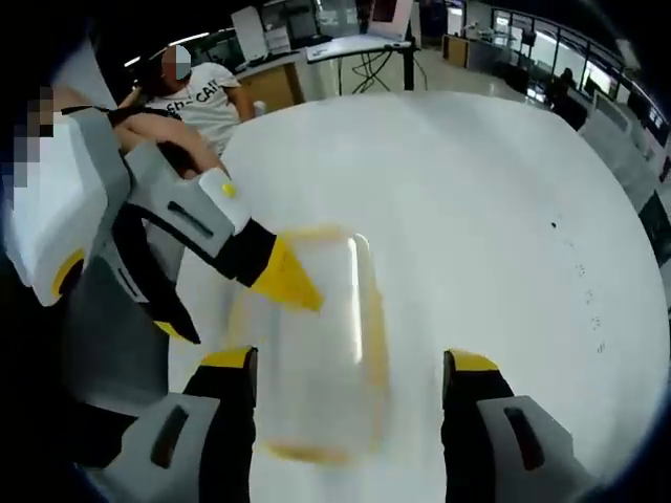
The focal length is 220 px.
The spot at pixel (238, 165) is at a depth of 387 mm.
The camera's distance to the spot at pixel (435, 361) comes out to 181 mm.
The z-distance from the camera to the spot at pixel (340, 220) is 275 mm.
